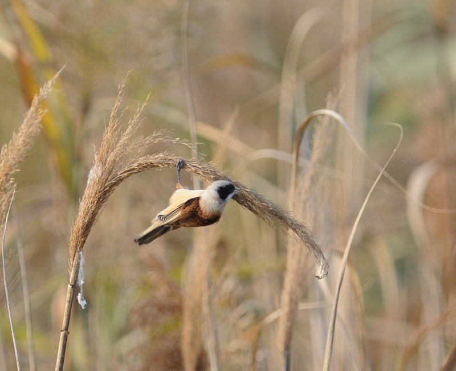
Q1. What distance separates the arching reed plume at (101,191) from the feathery grass plume at (294,249)? Answer in m. Round it. Leave out the unit.
A1. 0.24

Q2. How far is it from the dried grass blade at (346,258) over to the bird at (189,208)? Answer in m. Round it. Leave out the unit.
A2. 0.18

Q3. From the camera, how far is the dried grass blade at (346,258)? Answer in m. Round it. Leave out the unit.
A3. 0.81

Q4. Depth estimate for the arching reed plume at (101,191), please. Answer in m. Round it. Leave out the unit.
A4. 0.72

Q5. Give the depth of the bird relative to the camera. Answer in m. Round it. Leave out the unit.
A5. 0.74

Q6. how far is it the spot at (209,311) to the spot at (3,177)
Answer in m. Round it. Leave out the unit.
A6. 0.37

Q7. Report the depth value at the spot at (279,218). Answer in m. Round it. Leave out the unit.
A7. 0.70

